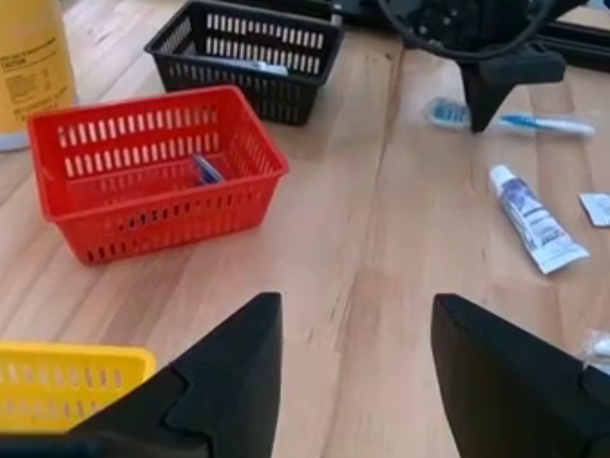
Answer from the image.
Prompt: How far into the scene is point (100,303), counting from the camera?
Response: 36.3 cm.

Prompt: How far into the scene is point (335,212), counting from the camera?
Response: 44.3 cm.

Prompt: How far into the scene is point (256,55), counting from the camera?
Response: 58.1 cm.

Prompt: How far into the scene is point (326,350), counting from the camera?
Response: 35.4 cm.

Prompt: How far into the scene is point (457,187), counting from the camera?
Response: 47.9 cm.

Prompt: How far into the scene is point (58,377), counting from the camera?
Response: 28.3 cm.

